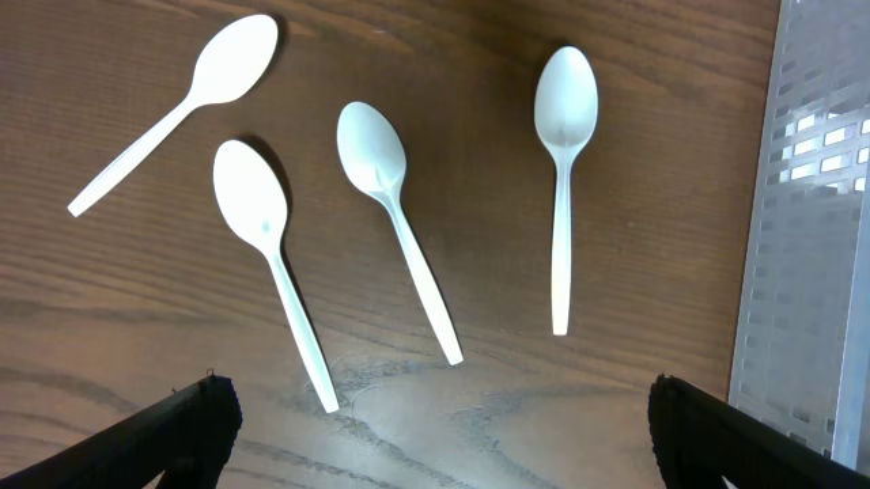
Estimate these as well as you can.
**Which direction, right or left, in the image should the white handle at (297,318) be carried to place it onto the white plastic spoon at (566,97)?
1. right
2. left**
1.

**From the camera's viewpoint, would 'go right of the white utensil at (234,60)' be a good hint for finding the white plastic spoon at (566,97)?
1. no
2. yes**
2.

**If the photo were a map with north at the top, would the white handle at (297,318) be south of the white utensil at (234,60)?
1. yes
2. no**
1.

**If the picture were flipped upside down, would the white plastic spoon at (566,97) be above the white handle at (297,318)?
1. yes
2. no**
2.

